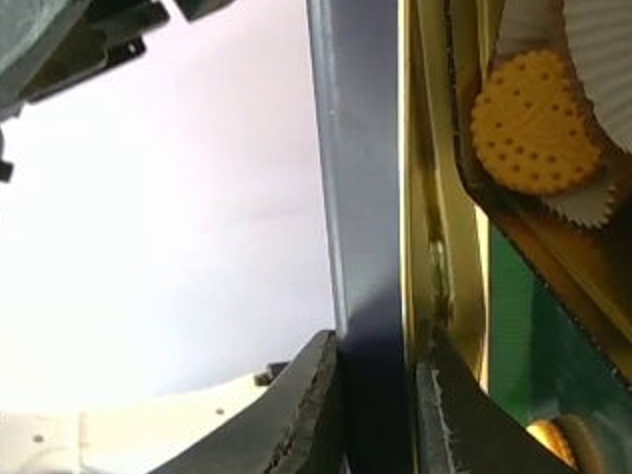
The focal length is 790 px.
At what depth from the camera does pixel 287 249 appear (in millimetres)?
858

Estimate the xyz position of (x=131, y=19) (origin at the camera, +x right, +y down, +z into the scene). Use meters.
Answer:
(-0.068, -0.081, 0.303)

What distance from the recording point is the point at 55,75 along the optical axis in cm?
27.9

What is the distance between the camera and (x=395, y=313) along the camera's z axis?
122 mm

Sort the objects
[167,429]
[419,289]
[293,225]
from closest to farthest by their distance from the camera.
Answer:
[419,289] < [167,429] < [293,225]

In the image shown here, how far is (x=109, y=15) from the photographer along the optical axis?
30.2 cm

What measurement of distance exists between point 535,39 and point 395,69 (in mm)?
132

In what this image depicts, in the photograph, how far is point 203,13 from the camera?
280 millimetres

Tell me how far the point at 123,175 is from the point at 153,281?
0.125 m

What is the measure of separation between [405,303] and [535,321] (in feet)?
0.815

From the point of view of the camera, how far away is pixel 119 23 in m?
0.302

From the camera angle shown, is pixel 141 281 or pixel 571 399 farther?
pixel 141 281

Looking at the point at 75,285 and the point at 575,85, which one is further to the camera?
the point at 75,285

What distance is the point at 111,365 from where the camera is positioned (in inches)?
35.19

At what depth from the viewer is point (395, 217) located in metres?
0.118

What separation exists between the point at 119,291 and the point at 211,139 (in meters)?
0.195

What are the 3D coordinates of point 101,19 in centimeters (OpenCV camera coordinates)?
(-7.8, -8.0, 30.1)

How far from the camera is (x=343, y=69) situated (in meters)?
0.114

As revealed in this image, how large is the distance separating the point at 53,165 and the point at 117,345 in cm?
22.0

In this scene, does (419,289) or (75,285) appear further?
(75,285)

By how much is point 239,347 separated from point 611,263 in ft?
2.426

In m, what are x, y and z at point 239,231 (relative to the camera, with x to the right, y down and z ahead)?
(-0.078, -0.006, 0.837)

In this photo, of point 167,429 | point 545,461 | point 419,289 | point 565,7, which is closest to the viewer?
point 545,461
